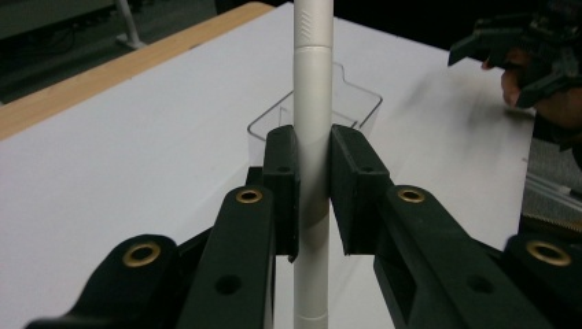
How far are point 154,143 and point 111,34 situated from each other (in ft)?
6.653

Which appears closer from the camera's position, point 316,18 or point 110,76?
point 316,18

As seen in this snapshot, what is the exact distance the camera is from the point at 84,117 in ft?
1.221

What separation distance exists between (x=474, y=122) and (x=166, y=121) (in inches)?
15.93

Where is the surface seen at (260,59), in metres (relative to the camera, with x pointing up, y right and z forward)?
(0.172, -0.051, 0.487)

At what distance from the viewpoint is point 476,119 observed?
1.328 feet

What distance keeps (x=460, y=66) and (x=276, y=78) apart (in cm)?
31.6

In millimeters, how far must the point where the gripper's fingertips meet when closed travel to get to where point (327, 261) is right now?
33

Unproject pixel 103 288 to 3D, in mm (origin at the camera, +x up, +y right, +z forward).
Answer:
(-21, -32, 50)

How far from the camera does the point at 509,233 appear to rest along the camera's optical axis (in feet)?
0.934

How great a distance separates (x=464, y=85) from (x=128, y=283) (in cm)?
52.9

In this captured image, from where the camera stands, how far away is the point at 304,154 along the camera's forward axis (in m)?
0.095

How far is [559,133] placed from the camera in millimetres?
403

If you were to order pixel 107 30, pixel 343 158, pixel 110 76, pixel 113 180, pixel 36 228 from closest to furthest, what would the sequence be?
pixel 343 158
pixel 36 228
pixel 113 180
pixel 110 76
pixel 107 30

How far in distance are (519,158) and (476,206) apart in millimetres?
110

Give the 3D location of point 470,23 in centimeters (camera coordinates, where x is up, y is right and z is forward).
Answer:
(31.8, 40.3, 66.6)

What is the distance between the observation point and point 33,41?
5.840 feet

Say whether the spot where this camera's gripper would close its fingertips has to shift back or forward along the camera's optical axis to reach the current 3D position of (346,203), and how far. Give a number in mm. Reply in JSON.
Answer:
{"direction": "back", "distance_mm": 30}

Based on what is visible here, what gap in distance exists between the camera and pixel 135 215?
0.281 metres

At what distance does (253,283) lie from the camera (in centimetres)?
4.8

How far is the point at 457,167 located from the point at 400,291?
321 millimetres

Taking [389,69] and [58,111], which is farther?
[389,69]

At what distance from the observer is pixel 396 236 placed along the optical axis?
66mm

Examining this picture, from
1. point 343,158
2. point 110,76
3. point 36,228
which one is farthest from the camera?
point 110,76

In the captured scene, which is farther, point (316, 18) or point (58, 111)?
point (58, 111)

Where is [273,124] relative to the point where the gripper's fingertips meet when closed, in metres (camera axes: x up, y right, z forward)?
(0.035, -0.024, 0.129)

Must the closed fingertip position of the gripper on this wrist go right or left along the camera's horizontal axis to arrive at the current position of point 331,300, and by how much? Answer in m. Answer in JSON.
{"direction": "right", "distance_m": 0.022}
